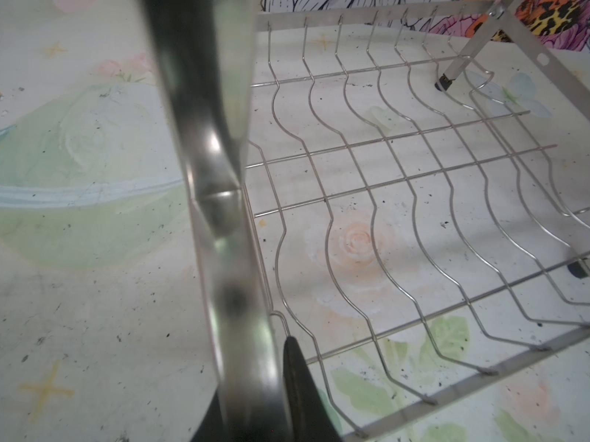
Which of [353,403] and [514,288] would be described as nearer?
[353,403]

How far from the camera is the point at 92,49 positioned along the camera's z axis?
26.2 centimetres

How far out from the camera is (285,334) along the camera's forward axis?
18.6 centimetres

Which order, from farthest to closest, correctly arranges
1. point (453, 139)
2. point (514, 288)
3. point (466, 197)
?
point (453, 139) → point (466, 197) → point (514, 288)

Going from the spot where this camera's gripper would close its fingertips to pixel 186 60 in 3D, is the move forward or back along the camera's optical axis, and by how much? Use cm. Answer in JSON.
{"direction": "back", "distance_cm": 3.9}

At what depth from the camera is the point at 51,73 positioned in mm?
237

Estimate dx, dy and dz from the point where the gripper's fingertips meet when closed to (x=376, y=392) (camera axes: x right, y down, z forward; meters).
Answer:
(0.067, 0.066, 0.090)

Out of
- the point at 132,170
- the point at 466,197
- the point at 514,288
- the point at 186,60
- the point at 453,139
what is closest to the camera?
the point at 186,60

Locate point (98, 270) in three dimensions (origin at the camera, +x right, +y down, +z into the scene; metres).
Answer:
(-0.151, 0.036, 0.176)

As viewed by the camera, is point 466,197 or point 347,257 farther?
point 466,197

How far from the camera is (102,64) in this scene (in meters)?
0.255

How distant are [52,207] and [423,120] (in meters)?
0.372

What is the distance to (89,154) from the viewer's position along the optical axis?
209 mm

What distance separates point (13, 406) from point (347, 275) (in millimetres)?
237

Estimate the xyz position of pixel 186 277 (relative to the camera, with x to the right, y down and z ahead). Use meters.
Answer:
(-0.086, 0.041, 0.188)

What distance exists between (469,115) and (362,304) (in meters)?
0.261

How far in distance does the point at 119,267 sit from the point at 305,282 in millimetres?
147

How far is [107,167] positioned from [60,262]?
8.5cm

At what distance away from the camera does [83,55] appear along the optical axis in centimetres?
25.6

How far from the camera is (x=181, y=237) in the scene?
199mm

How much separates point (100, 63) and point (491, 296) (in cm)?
44.7

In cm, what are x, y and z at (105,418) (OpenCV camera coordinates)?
(-11.9, 11.6, 14.5)

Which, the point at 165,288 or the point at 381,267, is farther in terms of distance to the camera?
the point at 381,267

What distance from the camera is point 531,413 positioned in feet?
0.668

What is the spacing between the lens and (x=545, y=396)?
21.1 centimetres

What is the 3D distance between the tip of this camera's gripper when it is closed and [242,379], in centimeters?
5.3

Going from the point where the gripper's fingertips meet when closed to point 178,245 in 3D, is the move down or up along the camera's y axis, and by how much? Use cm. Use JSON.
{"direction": "up", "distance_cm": 2.9}
